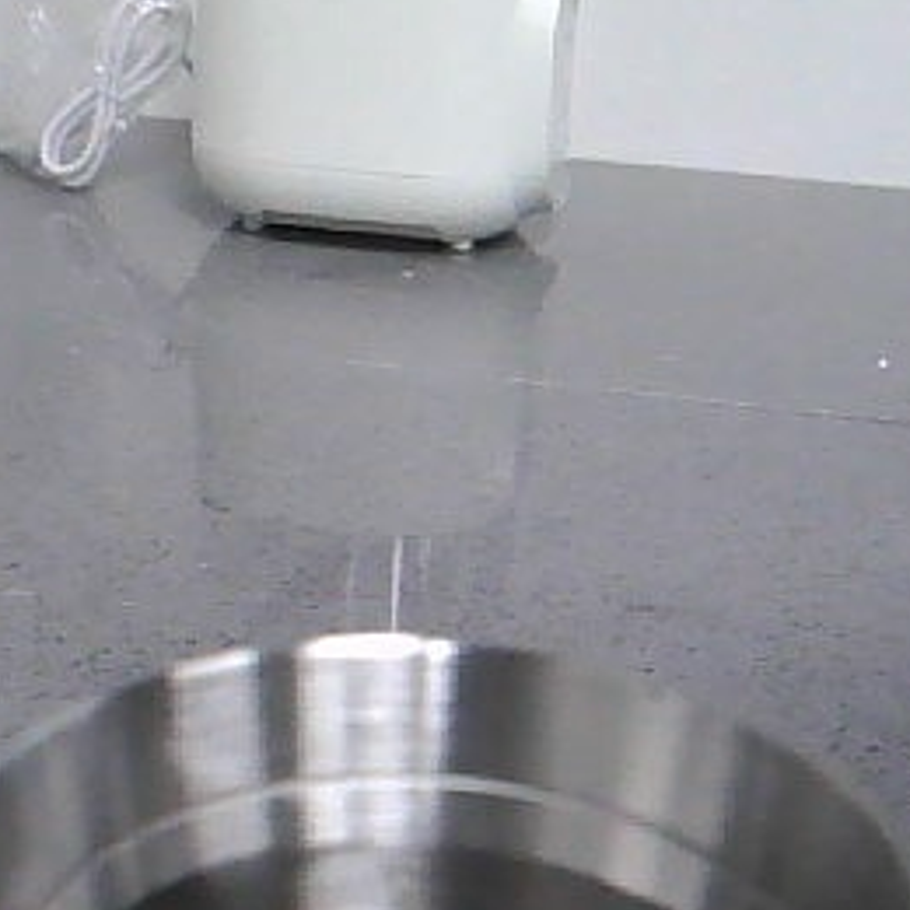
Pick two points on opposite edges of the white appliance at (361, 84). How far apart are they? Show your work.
True size: about 20.5 cm
Edges: (197, 84), (568, 84)
Size in the image = 568 - 197 = 371 px
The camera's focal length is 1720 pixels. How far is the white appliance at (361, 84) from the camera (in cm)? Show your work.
Distance = focal length * true size / size in the image = 1720 * 20.5 / 371 = 95.0 cm
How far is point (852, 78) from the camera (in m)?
1.215
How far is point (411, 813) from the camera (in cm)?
11.2
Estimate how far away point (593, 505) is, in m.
0.620
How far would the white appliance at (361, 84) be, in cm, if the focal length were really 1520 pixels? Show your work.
Distance = focal length * true size / size in the image = 1520 * 20.5 / 371 = 84.0 cm
